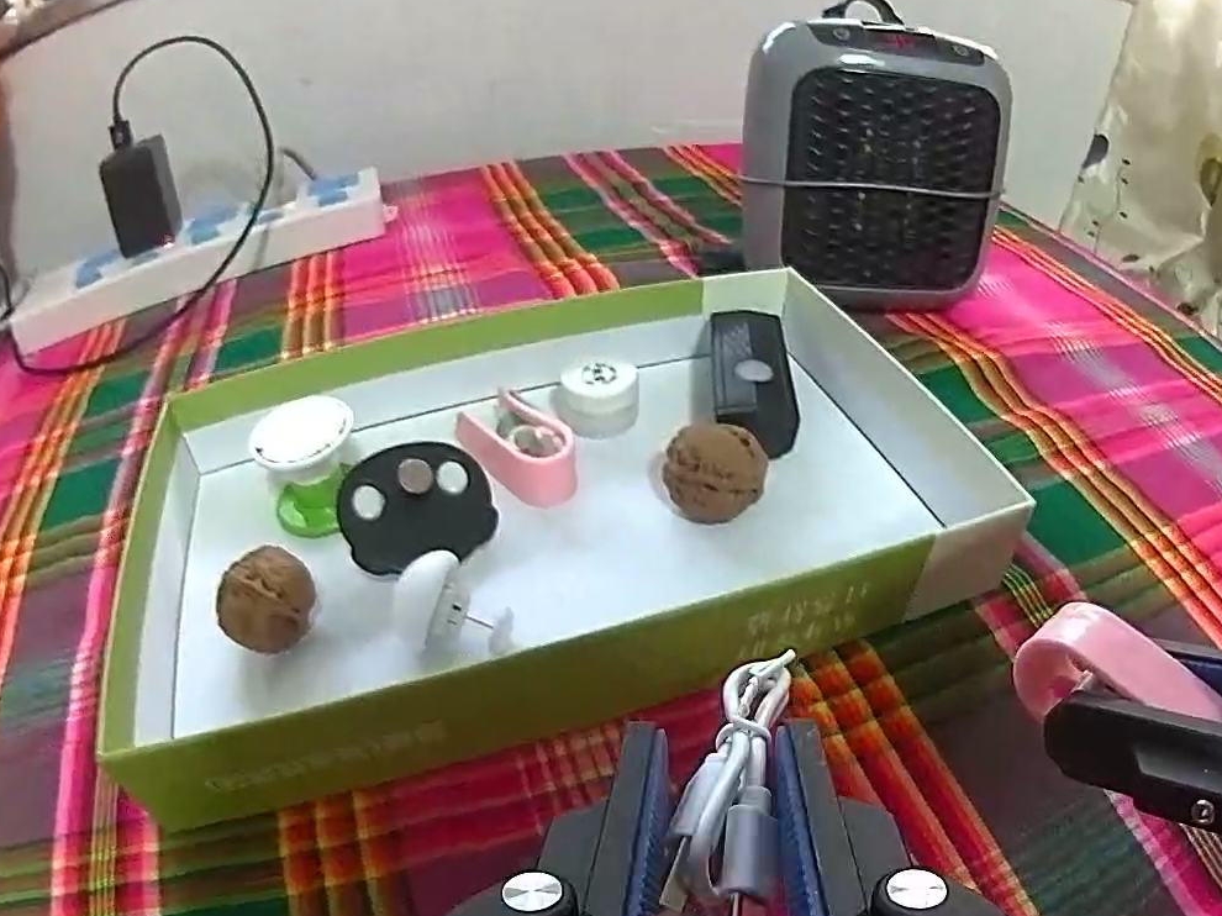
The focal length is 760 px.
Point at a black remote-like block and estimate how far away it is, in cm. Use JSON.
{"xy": [749, 342], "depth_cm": 26.2}
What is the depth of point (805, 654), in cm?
19.6
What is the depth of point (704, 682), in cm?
18.5
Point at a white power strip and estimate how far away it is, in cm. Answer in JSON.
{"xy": [111, 287], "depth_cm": 31.6}
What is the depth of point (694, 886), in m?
0.111
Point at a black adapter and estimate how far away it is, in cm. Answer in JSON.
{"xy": [138, 185], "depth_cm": 30.7}
